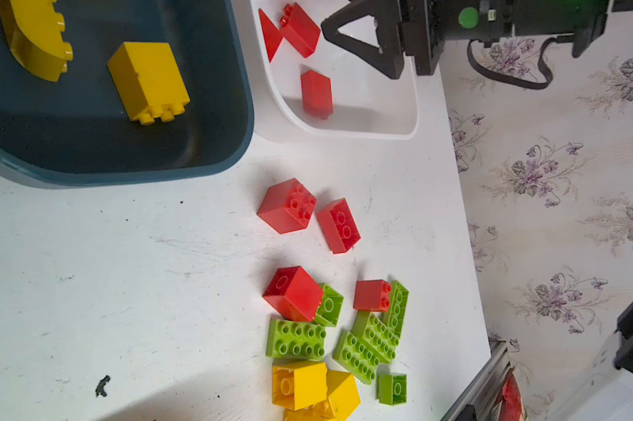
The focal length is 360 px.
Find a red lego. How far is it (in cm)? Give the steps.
Pixel: (293, 294)
Opposite edges: (271, 280), (318, 307)
Span in pixels = √((318 − 271)² + (307 − 280)²) = 54 px
Actual span ≈ 4.9 cm
Distance from the camera = focal length × actual span ÷ span in pixels = 360 × 4.9 ÷ 54 = 32.7 cm
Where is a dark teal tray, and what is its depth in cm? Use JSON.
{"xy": [56, 130], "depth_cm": 22.6}
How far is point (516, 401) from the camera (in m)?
0.650
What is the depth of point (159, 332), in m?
0.260
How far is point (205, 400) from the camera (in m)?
0.280
